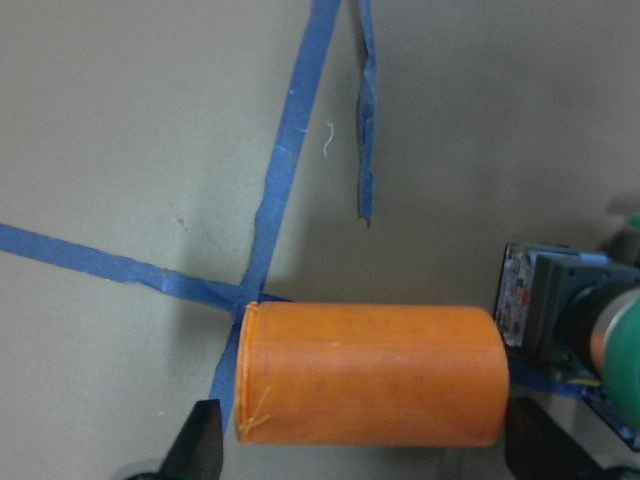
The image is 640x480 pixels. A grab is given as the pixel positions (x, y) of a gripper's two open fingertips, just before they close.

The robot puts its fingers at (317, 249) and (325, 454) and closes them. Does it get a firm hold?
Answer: Yes

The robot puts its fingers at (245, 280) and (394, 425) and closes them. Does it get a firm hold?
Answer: No

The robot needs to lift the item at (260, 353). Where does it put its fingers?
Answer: [[340, 231], [387, 468]]

